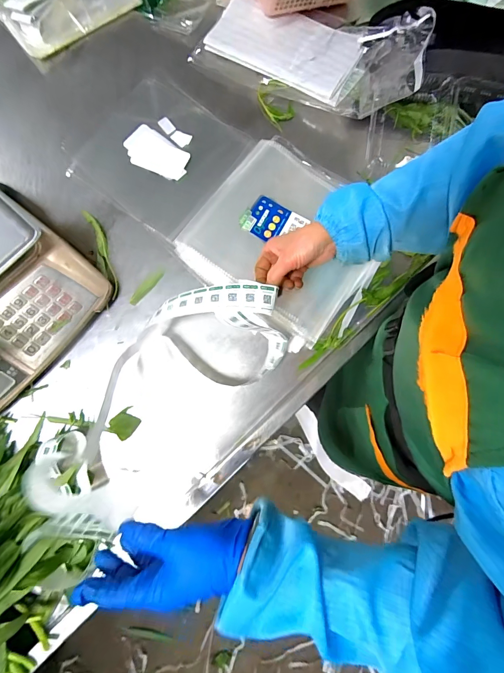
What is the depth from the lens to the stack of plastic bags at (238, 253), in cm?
58.8
